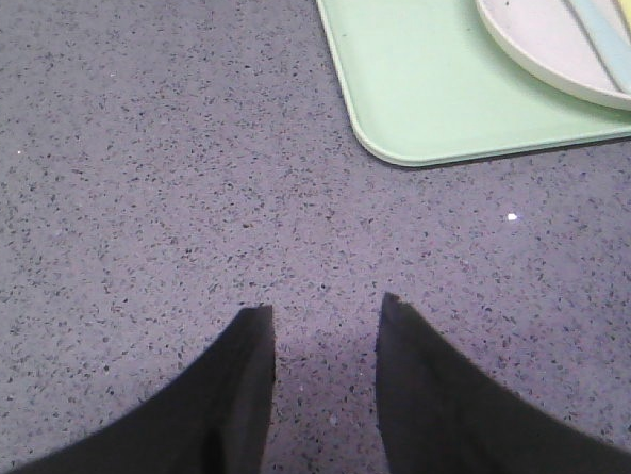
Question: Is the camera more than 10 cm away from the point at (171, 125)? True or false?
Answer: True.

Question: I want to know how far the point at (410, 43) is from the camera. (Unit: centimetres)
Answer: Around 34.6 cm.

Question: How much distance separates the camera from the point at (481, 244), in centimetres?
Answer: Around 27.4 cm.

